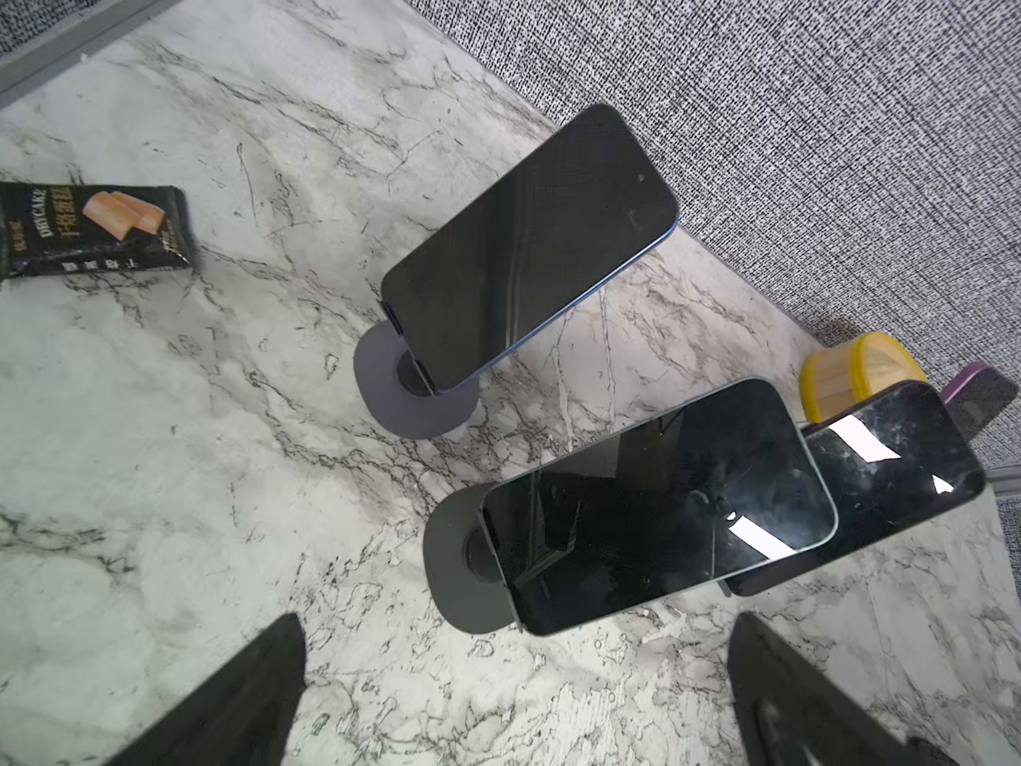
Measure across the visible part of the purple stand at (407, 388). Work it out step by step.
Physical size: about 8.1 cm
Edges: (354, 355), (463, 423)
Apparent size = sqrt((463 - 354)^2 + (423 - 355)^2) = 128 px
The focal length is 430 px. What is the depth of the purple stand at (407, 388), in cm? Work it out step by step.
Depth = focal length * physical size / apparent size = 430 * 8.1 / 128 = 27.2 cm
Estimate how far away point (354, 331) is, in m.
0.276
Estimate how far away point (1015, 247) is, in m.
0.442
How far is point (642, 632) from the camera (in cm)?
30.1
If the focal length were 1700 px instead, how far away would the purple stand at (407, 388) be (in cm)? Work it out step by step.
Depth = focal length * physical size / apparent size = 1700 * 8.1 / 128 = 107.6 cm
